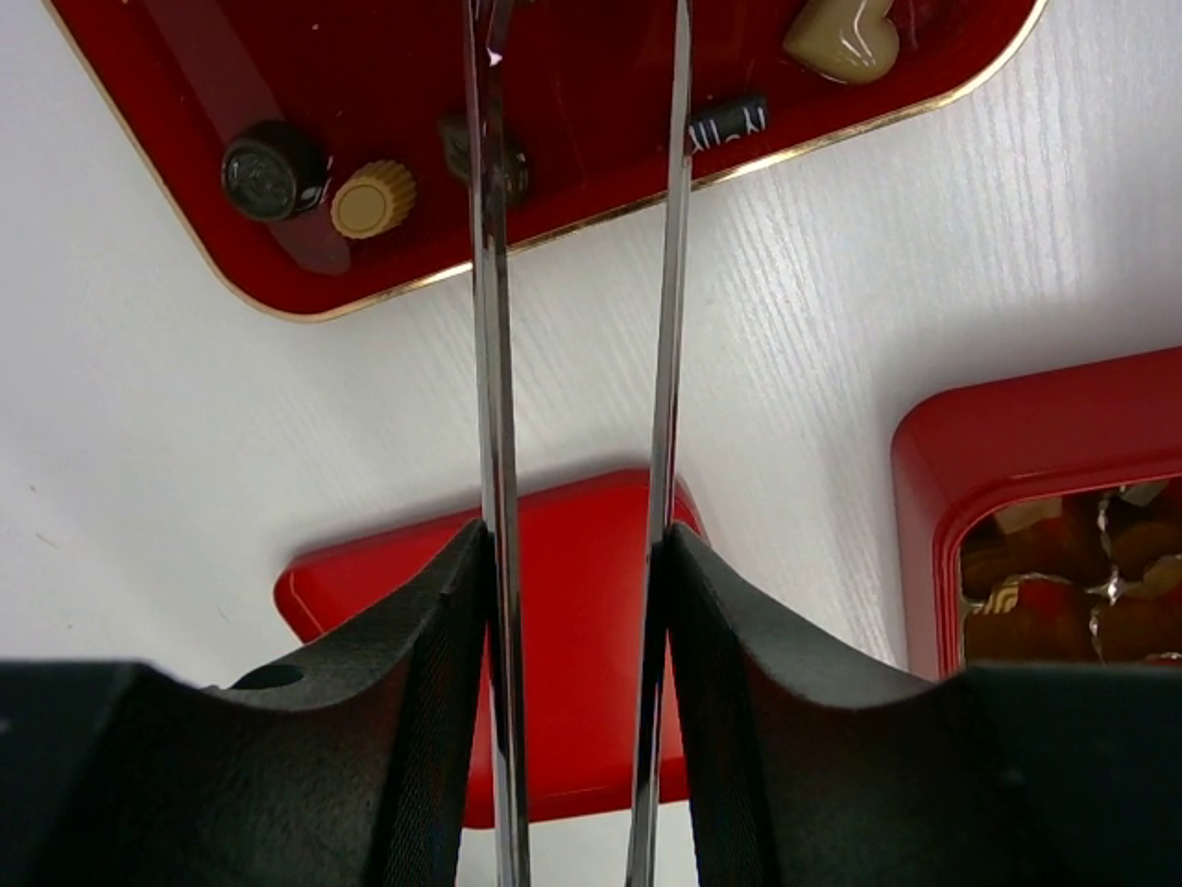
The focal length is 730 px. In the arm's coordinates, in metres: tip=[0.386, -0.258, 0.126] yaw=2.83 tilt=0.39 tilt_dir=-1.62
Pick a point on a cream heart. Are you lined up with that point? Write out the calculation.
Cream heart: at (843, 37)
Going straight down, the gripper lands at: (612, 347)
Gap right in the image ≈ 0.058 m
Gap up in the image ≈ 0.091 m
Image right, in the arm's axes = (cos(yaw), sin(yaw)) = (cos(2.83), sin(2.83)) = (-0.952, 0.307)
Image up, in the arm's axes = (-sin(yaw), cos(yaw)) = (-0.307, -0.952)
Move = gap right · image right + gap up · image up = 0.058 · (-0.952, 0.307) + 0.091 · (-0.307, -0.952) = (-0.083, -0.069) m
New position = tip + move = (0.386, -0.258) + (-0.083, -0.069) = (0.303, -0.327) m
Length of the move = √((-0.083)² + (-0.069)²) = 0.108 m
Lined up (within 0.02 m)? 0.108 ≥ 0.02, so no
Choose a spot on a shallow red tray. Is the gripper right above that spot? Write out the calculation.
Shallow red tray: at (366, 74)
Going straight down, the gripper lands at: (612, 347)
Gap right in the image ≈ -0.071 m
Gap up in the image ≈ 0.081 m
Image right, in the arm's axes = (cos(yaw), sin(yaw)) = (cos(2.83), sin(2.83)) = (-0.952, 0.307)
Image up, in the arm's axes = (-sin(yaw), cos(yaw)) = (-0.307, -0.952)
Move = gap right · image right + gap up · image up = -0.071 · (-0.952, 0.307) + 0.081 · (-0.307, -0.952) = (0.043, -0.099) m
New position = tip + move = (0.386, -0.258) + (0.043, -0.099) = (0.429, -0.357) m
Length of the move = √(0.043² + (-0.099)²) = 0.108 m
Lined up (within 0.02 m)? 0.108 ≥ 0.02, so no
